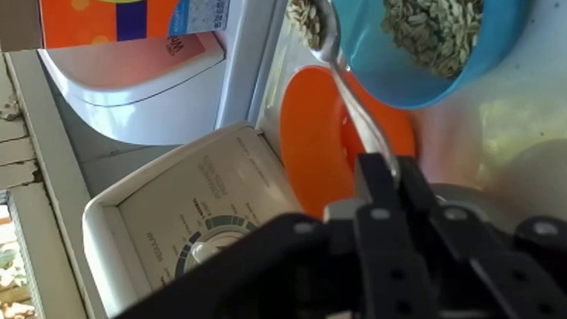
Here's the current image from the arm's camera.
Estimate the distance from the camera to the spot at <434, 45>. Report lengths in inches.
The spot at <434, 45> appears at a camera distance of 11.8 inches.
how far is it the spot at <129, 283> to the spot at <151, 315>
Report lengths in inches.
The segment joining the spot at <129, 283> and the spot at <151, 315> has a length of 15.3 inches.
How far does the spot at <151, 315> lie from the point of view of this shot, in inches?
The depth of the spot at <151, 315> is 3.7 inches.
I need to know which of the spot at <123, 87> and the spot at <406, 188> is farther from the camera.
Ranking the spot at <123, 87> and the spot at <406, 188> by depth, the farther comes out as the spot at <123, 87>.
